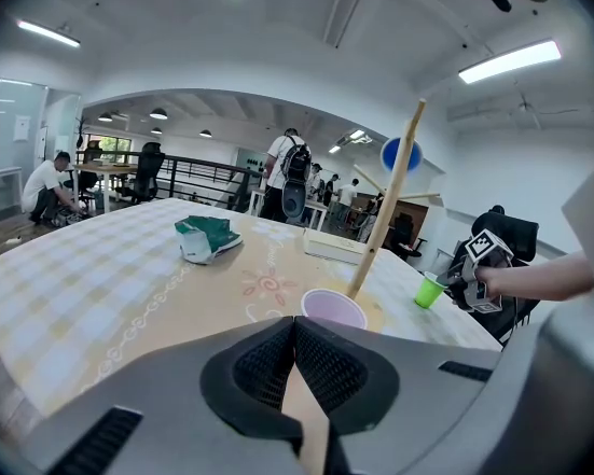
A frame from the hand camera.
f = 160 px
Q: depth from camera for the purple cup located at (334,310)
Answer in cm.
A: approximately 18.9 cm
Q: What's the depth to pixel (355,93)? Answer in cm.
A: approximately 208.2 cm
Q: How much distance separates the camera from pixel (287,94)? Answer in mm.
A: approximately 2052 mm
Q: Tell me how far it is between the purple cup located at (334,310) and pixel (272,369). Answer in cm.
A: approximately 12.9 cm
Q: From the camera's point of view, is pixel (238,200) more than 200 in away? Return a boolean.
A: false
